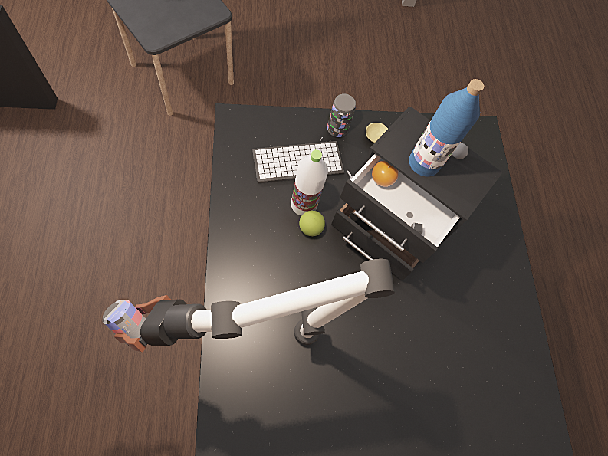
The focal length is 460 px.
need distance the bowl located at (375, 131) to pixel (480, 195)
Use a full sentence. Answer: Between the bowl located at (375, 131) and pixel (480, 195), the distance is 0.56 meters.
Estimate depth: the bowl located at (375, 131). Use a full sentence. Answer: Along the camera's viewing axis, the bowl located at (375, 131) is 1.67 meters out.
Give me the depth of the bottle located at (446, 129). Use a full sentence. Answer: Seen from the camera, the bottle located at (446, 129) lies at a depth of 1.04 meters.
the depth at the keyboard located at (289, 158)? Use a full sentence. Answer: From the lens, the keyboard located at (289, 158) is about 1.57 meters away.
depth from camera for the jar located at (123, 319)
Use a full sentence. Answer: Measured from the camera, the jar located at (123, 319) is 0.98 meters away.
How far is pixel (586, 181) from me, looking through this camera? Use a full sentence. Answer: Relative to the camera, pixel (586, 181) sits at a depth of 2.53 meters.
